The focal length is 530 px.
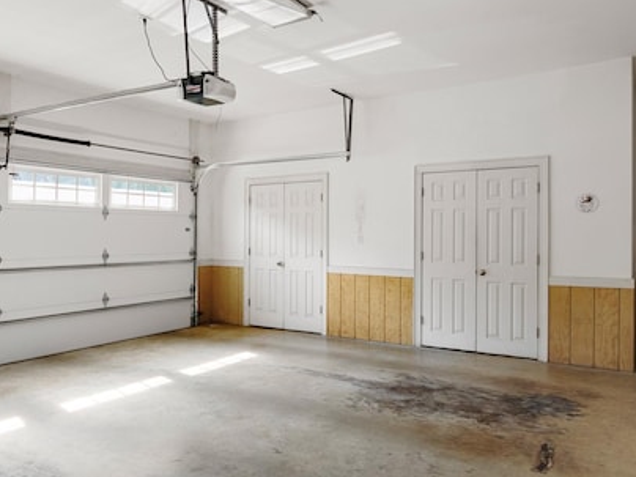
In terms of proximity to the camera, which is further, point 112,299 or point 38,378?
point 112,299

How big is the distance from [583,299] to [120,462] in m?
4.53

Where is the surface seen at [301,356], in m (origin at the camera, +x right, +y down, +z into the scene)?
(-0.19, 1.29, 5.70)

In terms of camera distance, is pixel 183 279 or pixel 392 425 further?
pixel 183 279

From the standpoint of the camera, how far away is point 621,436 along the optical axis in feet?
11.7

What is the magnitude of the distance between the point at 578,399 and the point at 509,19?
120 inches

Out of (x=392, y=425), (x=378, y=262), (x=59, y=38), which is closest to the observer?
(x=392, y=425)

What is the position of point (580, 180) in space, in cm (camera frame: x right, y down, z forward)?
(259, -58, 540)

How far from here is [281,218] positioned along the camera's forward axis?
7218 mm

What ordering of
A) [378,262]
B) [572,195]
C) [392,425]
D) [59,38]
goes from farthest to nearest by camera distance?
[378,262] → [572,195] → [59,38] → [392,425]

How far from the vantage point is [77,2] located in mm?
3688

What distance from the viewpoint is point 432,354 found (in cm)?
581

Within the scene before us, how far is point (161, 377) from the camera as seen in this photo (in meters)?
4.83

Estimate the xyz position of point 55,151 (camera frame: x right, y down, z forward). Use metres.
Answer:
(-2.88, -0.95, 5.63)

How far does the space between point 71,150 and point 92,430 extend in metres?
3.51

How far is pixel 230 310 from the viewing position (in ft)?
25.3

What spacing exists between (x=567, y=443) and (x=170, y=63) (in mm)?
4504

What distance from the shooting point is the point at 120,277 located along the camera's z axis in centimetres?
640

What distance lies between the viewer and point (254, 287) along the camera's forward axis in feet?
24.5

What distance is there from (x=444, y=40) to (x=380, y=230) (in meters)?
2.49

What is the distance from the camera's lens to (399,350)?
6045 mm

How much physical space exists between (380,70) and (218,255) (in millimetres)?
3803

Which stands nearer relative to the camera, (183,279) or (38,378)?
(38,378)
